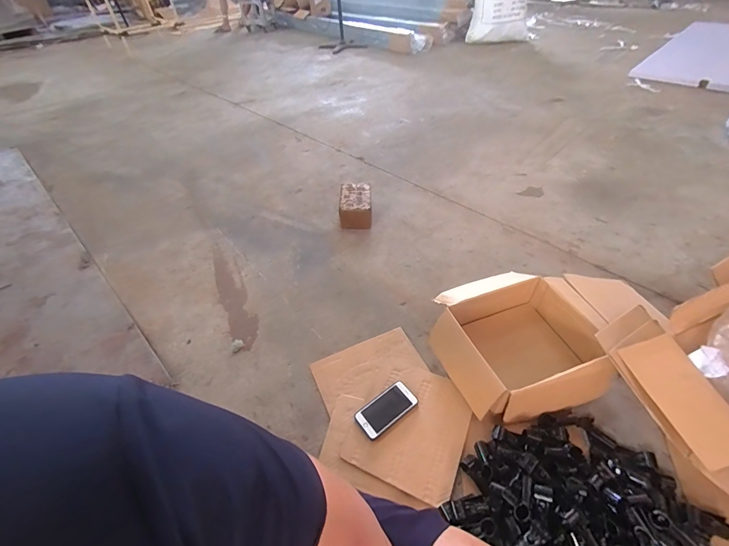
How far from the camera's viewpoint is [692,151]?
5.996 ft

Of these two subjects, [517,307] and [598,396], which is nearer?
[598,396]

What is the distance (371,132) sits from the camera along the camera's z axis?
2058 millimetres

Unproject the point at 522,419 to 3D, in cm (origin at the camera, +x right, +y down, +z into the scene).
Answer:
(38.1, 35.3, 81.5)

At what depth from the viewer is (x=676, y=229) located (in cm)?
136.4

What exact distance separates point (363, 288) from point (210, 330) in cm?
51.9

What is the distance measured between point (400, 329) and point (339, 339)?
0.191m

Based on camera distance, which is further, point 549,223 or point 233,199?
point 233,199

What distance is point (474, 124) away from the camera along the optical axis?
6.986 feet

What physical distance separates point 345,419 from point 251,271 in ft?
2.210

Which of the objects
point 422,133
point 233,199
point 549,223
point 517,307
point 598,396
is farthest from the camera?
point 422,133

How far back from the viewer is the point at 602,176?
164.3 cm

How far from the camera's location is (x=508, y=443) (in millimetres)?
772

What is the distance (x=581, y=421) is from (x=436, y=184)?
1133mm

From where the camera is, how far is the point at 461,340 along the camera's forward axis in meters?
0.916

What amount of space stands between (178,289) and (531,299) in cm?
119.4

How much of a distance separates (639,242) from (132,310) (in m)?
1.904

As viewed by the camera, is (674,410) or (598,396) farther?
(598,396)

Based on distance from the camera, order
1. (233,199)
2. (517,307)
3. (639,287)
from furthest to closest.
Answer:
(233,199) > (639,287) > (517,307)

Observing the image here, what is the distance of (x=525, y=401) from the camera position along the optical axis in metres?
0.794

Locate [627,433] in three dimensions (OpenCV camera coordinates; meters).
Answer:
(0.622, 0.381, 0.803)

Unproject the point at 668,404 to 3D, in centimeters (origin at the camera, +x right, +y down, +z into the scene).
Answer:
(66.0, 28.7, 73.8)

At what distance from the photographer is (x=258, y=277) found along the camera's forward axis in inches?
49.37
